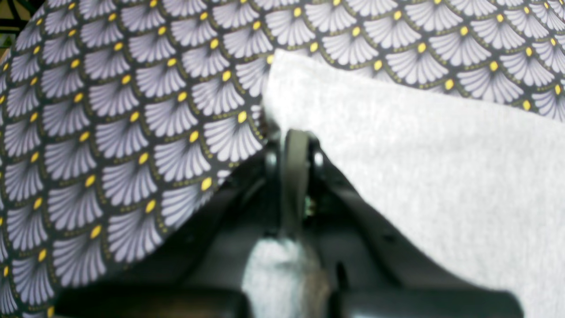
depth of the surface at (x=453, y=190) (centimetres) = 11
depth of the surface at (x=198, y=147) (centimetres) = 13
depth of the surface at (x=67, y=115) (centimetres) = 14
depth of the surface at (x=442, y=243) (centimetres) = 10
depth of the surface at (x=549, y=192) (centimetres) = 11
